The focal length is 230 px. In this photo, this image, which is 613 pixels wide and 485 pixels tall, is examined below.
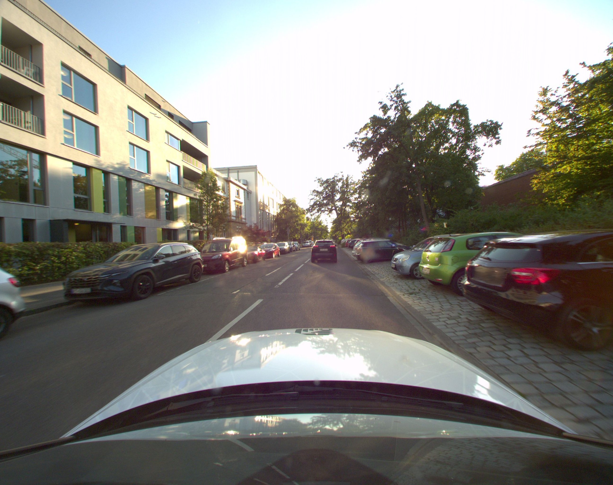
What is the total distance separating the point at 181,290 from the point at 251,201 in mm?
44061

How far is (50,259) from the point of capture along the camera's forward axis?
959cm

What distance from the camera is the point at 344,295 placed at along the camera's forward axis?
6296 mm

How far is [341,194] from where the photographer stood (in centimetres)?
6505

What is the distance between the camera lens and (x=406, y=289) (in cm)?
667

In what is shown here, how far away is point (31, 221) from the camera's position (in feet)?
40.5

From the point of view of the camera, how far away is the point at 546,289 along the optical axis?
295 centimetres

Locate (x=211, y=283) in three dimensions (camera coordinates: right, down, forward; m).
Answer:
(-3.74, 1.58, 8.61)

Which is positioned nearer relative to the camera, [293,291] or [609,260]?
[609,260]

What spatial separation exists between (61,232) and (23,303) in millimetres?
12488

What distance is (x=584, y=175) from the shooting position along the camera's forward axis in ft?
47.1

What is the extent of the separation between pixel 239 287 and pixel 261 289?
100 centimetres

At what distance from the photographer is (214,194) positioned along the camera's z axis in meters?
24.4

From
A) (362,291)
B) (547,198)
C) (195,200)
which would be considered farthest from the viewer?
(195,200)

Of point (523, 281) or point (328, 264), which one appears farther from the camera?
point (328, 264)

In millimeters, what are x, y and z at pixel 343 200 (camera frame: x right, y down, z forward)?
(8627, -10428, 60503)

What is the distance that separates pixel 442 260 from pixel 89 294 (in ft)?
29.3

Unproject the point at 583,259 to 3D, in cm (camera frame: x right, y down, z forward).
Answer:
(352, 24, 296)

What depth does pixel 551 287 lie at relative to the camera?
2.90 m

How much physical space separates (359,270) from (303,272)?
294 centimetres

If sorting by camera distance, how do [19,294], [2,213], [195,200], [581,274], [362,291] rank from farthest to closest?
[195,200] → [2,213] → [362,291] → [19,294] → [581,274]

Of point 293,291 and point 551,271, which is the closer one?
point 551,271

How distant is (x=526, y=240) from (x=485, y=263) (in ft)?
2.00
